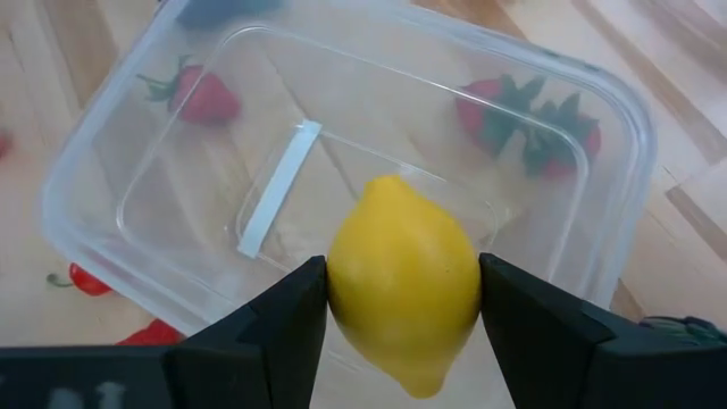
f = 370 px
Would an on-camera flash light the lemon at column 404, row 283 more strongly than the tupperware at column 340, row 159? -> yes
If the tupperware at column 340, row 159 is ranked as less distant from the camera than the lemon at column 404, row 283, is that ranking correct or wrong? -> wrong
